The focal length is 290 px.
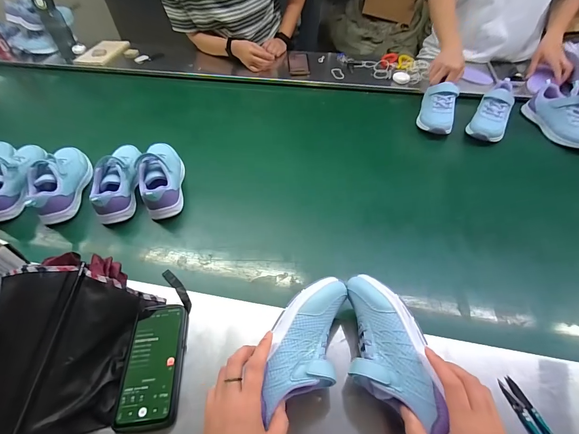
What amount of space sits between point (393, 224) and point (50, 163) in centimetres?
74.4

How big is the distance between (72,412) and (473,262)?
668 mm

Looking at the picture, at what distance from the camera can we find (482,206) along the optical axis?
2.060 feet

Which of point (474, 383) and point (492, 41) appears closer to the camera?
point (474, 383)

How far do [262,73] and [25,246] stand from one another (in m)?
0.831

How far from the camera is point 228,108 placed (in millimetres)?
931

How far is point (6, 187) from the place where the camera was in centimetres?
61.7

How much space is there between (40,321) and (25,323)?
0.053 ft

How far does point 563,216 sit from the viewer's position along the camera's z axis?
59.5cm

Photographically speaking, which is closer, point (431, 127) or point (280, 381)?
point (280, 381)

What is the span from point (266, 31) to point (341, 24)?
1.425 metres

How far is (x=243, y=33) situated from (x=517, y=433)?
1244 millimetres

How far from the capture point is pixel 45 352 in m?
0.379

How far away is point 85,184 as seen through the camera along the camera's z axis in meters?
0.678

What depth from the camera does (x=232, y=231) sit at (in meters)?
0.611

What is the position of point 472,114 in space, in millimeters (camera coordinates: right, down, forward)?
(508, -286, 806)

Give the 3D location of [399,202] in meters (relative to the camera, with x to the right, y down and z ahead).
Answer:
(0.250, -0.034, 0.658)

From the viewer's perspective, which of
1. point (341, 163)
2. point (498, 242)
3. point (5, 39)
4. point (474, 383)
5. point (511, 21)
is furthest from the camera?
point (5, 39)

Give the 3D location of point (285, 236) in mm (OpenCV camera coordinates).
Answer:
(-9, 39, 595)

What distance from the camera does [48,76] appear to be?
1159 millimetres

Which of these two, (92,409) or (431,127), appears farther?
(431,127)

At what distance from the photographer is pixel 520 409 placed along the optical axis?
14.70 inches

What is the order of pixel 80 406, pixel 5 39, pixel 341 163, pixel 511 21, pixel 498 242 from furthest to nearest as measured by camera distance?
pixel 5 39 > pixel 511 21 > pixel 341 163 > pixel 498 242 > pixel 80 406
